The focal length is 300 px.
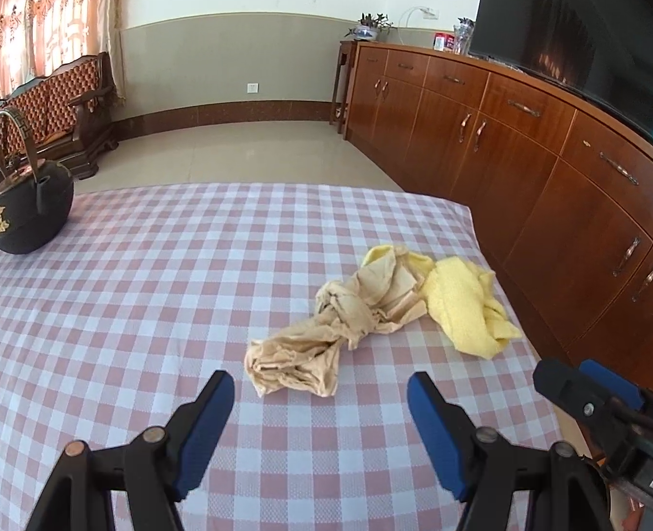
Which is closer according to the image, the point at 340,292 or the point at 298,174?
the point at 340,292

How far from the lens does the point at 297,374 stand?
0.512ft

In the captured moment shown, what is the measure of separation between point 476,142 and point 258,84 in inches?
73.02

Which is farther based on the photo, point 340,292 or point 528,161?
point 528,161

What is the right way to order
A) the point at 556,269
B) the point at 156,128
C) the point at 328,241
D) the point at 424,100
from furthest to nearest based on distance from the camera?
the point at 156,128
the point at 424,100
the point at 556,269
the point at 328,241

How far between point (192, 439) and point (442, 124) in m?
1.347

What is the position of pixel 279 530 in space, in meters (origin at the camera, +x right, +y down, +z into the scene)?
(-0.024, 0.135, 0.105)

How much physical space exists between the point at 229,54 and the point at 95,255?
2.318 meters

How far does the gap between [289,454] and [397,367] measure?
9.4 cm

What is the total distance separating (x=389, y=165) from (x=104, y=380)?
5.377 ft

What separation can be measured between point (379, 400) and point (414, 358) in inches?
1.76

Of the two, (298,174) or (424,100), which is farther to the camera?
(298,174)

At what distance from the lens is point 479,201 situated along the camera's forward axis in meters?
1.000

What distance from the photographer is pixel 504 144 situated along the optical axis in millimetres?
828

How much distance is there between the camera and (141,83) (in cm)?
167.3

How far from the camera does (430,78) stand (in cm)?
109.8

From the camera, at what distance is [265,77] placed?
2.020 meters

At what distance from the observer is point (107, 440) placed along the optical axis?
0.397ft

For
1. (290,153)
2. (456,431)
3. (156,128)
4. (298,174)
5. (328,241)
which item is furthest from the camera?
(156,128)

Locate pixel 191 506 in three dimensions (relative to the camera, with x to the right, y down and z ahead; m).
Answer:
(-0.073, 0.127, 0.106)

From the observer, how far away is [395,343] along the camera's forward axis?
0.679ft

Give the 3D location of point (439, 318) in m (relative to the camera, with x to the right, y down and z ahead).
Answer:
(0.084, 0.038, 0.206)

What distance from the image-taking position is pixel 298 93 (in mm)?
2201
